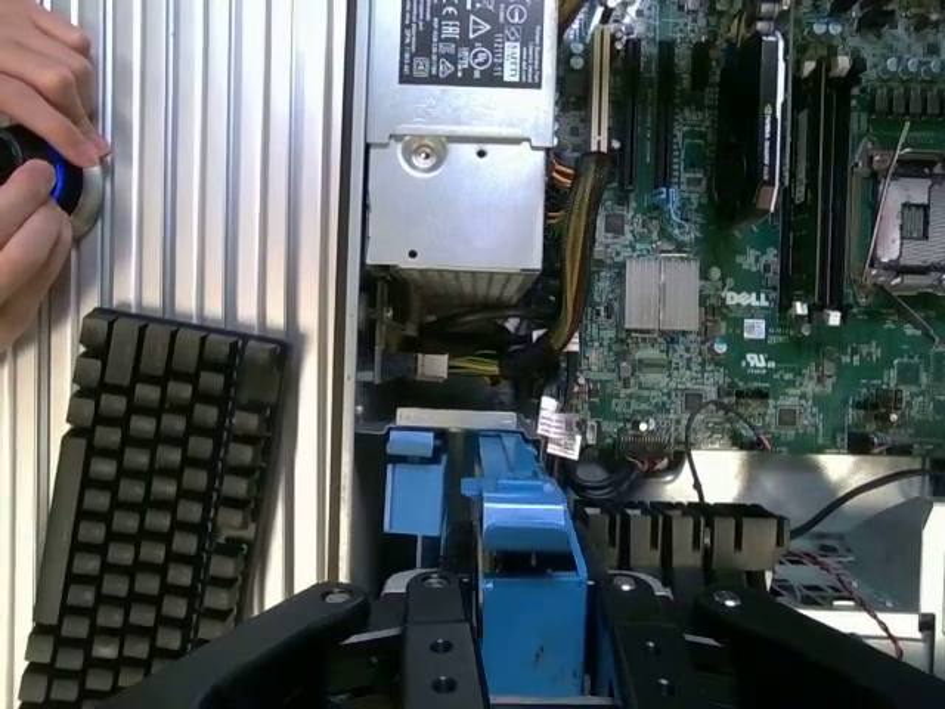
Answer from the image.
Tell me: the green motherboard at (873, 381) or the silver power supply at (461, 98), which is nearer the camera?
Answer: silver power supply
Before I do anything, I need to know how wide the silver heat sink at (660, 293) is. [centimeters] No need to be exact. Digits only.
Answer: 4
